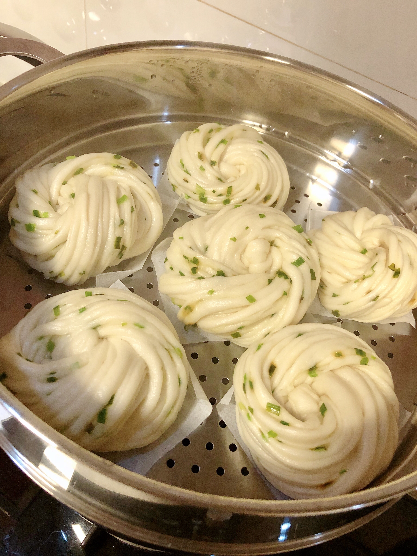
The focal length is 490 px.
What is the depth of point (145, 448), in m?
0.28
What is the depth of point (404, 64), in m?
0.37
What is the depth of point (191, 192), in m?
0.38
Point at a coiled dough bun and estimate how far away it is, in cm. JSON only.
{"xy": [316, 410], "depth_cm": 27.8}
